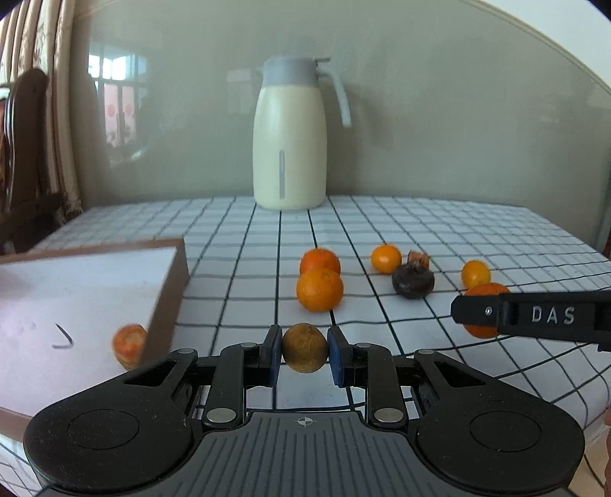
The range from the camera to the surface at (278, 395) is 16.5 cm.
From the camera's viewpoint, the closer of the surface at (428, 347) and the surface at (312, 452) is the surface at (312, 452).
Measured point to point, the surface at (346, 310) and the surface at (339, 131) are 43.7 cm apart.
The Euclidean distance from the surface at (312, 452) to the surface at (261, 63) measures 62.1 cm.
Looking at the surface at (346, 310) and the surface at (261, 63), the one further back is the surface at (261, 63).
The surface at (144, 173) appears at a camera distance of 55.1 cm.
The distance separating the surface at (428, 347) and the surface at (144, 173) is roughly 64.0 cm.
